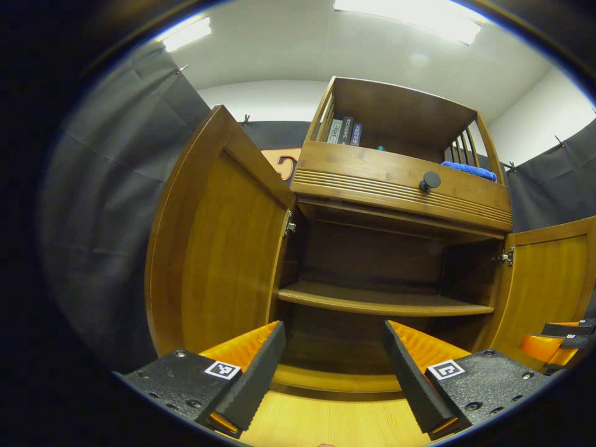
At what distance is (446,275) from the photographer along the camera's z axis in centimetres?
55.3

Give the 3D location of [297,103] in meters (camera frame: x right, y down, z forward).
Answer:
(-0.058, -1.176, 1.437)

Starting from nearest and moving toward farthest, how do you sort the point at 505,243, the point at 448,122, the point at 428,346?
the point at 428,346 → the point at 505,243 → the point at 448,122

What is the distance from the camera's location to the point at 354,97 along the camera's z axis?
0.620 meters

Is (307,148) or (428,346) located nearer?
(428,346)

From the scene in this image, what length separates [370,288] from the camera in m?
0.627

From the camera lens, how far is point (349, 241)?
0.671m

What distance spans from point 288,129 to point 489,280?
123.1 centimetres

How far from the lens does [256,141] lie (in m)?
1.076

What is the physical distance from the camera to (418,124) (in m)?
0.631

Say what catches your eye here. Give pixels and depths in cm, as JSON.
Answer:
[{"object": "shoe cabinet", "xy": [402, 186], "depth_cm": 35.9}, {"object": "single round dark knob", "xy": [429, 181], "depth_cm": 31.5}, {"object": "folded blue cloth", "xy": [467, 169], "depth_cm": 35.8}]

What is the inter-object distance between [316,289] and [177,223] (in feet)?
1.440

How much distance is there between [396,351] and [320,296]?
34.4 cm

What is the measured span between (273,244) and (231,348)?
26.4cm

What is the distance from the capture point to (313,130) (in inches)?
18.45

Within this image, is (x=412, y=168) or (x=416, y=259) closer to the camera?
(x=412, y=168)

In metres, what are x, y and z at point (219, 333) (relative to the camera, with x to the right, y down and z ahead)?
(-0.102, 0.146, 0.193)

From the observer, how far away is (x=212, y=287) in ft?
0.625
